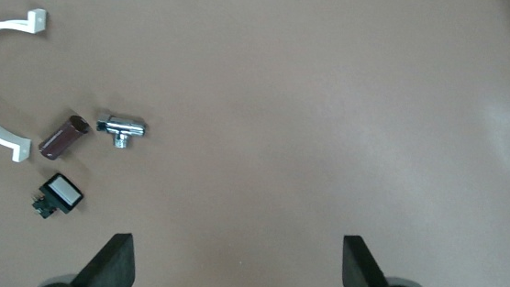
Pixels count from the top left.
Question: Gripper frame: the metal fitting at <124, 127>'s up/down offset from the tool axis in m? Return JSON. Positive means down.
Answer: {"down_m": -0.027}

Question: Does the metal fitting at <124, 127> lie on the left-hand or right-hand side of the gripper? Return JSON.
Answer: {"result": "left"}

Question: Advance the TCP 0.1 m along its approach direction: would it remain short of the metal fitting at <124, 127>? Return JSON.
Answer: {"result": true}

